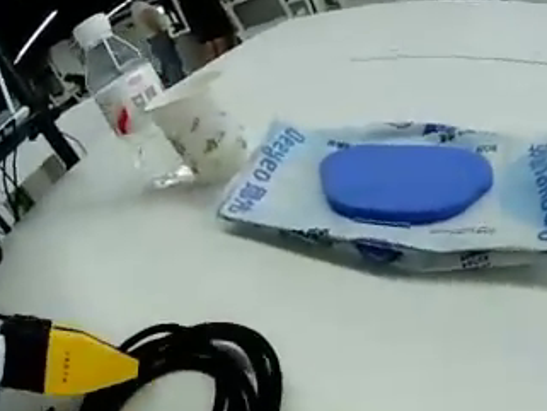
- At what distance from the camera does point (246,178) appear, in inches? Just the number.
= 9.7
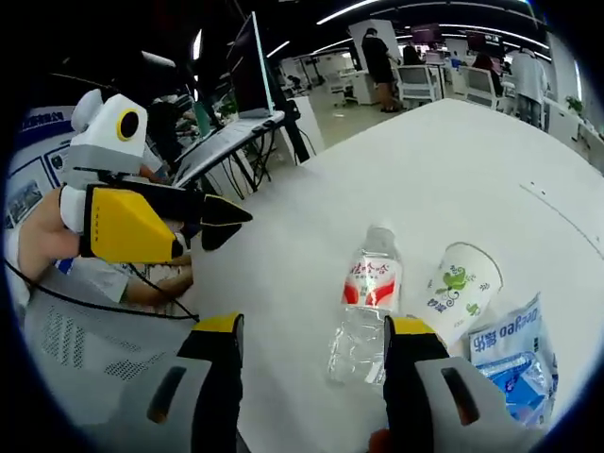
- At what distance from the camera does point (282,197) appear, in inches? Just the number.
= 15.7
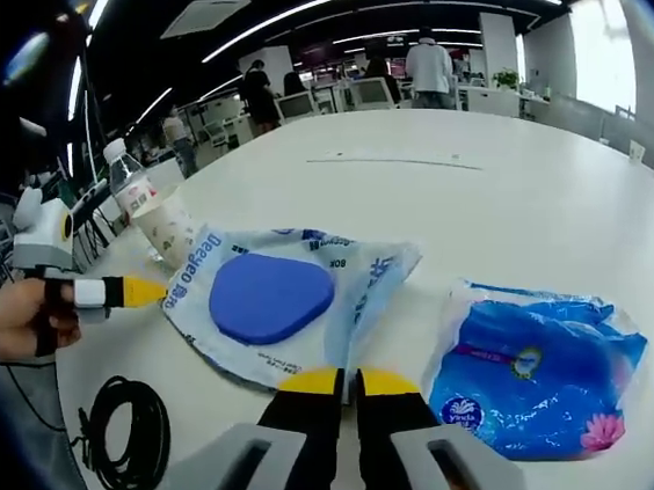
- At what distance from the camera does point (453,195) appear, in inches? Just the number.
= 9.5
